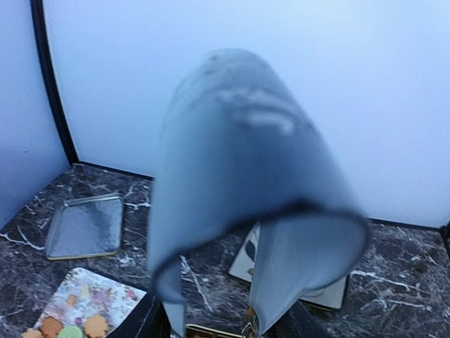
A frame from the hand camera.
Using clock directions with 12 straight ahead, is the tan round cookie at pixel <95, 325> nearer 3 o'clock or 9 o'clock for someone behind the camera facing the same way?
9 o'clock
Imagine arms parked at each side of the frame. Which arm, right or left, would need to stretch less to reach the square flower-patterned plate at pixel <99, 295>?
left
